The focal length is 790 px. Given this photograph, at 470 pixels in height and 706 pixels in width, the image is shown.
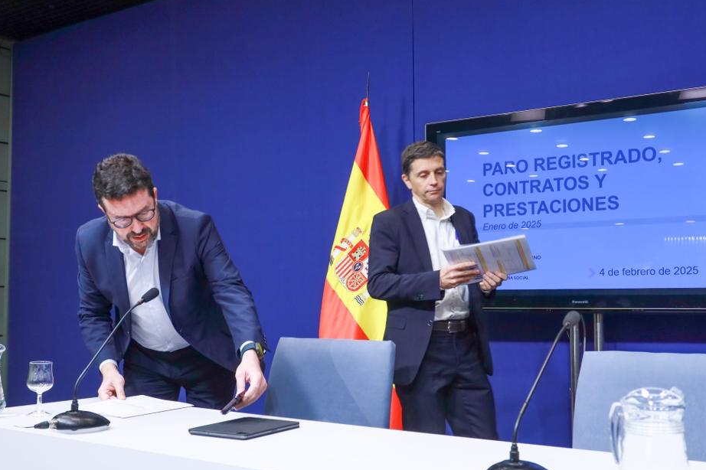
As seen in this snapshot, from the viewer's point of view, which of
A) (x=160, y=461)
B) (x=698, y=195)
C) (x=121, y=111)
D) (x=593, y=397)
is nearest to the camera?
(x=160, y=461)

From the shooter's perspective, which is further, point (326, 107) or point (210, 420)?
point (326, 107)

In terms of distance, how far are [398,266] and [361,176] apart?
106cm

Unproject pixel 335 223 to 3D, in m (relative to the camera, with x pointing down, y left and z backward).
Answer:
(-0.06, 0.10, -4.35)

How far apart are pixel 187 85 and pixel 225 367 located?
2.91m

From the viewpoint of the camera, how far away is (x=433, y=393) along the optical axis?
9.48 feet

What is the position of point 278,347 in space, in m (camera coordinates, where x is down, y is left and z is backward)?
(0.38, 0.25, -2.65)

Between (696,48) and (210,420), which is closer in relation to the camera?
(210,420)

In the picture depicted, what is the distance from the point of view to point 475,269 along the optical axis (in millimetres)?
2746

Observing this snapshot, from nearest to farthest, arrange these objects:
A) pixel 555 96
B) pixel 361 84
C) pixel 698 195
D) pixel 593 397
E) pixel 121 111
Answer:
pixel 593 397
pixel 698 195
pixel 555 96
pixel 361 84
pixel 121 111

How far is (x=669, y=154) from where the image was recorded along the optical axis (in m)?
3.16

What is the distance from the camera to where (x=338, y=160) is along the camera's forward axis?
438cm

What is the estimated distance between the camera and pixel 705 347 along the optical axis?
128 inches

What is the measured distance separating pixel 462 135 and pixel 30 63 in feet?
13.0

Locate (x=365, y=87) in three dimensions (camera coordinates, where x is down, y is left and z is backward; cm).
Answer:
(-81, -7, -433)

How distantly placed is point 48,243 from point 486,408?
13.4 feet

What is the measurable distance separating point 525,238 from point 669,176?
94 centimetres

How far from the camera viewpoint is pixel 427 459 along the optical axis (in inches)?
59.5

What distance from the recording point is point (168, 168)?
5.18 m

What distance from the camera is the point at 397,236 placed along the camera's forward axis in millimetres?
3052

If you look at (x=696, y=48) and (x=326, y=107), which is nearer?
(x=696, y=48)

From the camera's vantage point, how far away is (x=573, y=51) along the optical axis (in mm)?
3650

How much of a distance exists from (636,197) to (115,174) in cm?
207
